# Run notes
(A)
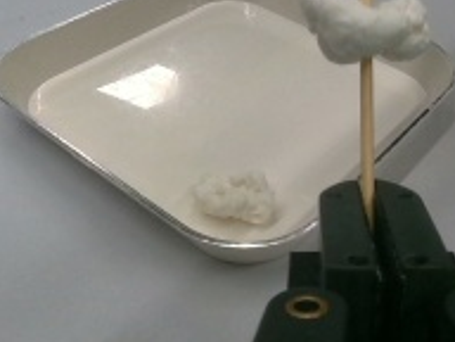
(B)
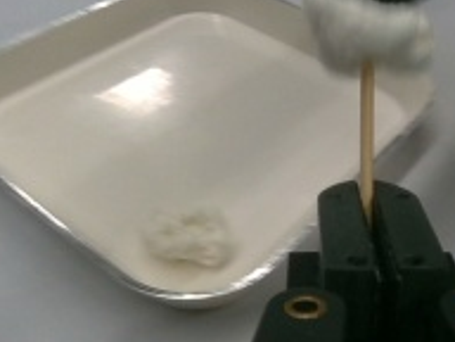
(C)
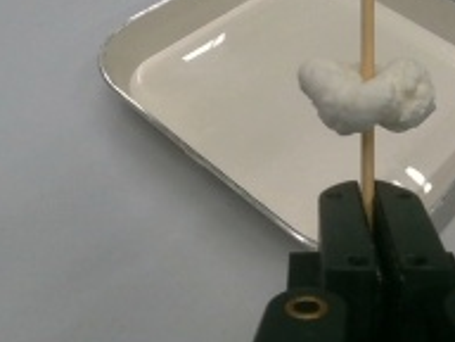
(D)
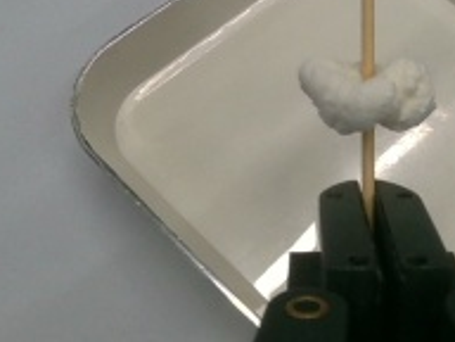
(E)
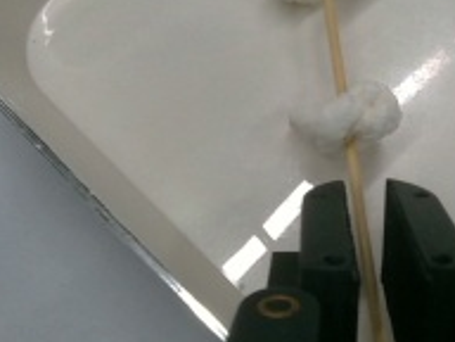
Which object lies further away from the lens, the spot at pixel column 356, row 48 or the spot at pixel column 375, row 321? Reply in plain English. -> Between the spot at pixel column 375, row 321 and the spot at pixel column 356, row 48, the one that lies farther from the camera is the spot at pixel column 356, row 48.
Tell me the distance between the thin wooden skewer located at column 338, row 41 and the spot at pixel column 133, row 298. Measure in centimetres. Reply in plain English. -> The spot at pixel column 133, row 298 lies at a distance from the thin wooden skewer located at column 338, row 41 of about 8.0 cm.
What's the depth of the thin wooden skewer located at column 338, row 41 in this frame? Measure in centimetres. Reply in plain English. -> Along the camera's viewing axis, the thin wooden skewer located at column 338, row 41 is 13.0 cm out.
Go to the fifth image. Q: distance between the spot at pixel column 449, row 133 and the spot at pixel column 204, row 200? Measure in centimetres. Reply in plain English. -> A straight line from the spot at pixel column 449, row 133 to the spot at pixel column 204, row 200 would be 6.2 cm long.
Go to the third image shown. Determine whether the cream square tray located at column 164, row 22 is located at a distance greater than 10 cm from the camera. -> Yes
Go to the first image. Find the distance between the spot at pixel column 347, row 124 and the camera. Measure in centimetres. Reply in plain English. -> The camera is separated from the spot at pixel column 347, row 124 by 21.3 cm.
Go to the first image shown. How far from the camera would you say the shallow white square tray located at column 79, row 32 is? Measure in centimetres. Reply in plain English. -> From where the picture was taken, the shallow white square tray located at column 79, row 32 is about 24.2 cm away.
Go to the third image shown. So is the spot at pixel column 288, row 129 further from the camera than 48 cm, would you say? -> No
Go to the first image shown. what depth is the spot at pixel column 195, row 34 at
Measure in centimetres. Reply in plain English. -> The distance from the camera to the spot at pixel column 195, row 34 comes out to 26.5 cm.
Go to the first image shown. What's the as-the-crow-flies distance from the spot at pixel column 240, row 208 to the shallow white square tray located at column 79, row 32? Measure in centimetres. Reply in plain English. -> Measured in 3D, the distance from the spot at pixel column 240, row 208 to the shallow white square tray located at column 79, row 32 is 12.3 cm.
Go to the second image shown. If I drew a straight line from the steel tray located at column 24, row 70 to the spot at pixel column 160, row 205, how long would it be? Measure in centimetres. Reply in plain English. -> distance from the steel tray located at column 24, row 70 to the spot at pixel column 160, row 205 is roughly 9.2 cm
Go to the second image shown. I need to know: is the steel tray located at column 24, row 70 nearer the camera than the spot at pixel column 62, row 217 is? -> No
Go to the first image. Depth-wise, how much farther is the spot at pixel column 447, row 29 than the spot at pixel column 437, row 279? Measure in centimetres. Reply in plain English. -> Depth-wise, the spot at pixel column 447, row 29 exceeds the spot at pixel column 437, row 279 by 20.5 cm.
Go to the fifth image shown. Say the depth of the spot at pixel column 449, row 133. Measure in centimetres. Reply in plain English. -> The photo places the spot at pixel column 449, row 133 at a depth of 12.2 cm.
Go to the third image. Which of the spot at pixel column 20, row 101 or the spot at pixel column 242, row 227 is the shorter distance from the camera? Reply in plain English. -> Of the spot at pixel column 242, row 227 and the spot at pixel column 20, row 101, the one nearer the lens is the spot at pixel column 242, row 227.
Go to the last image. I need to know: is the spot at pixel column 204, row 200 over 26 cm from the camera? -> No
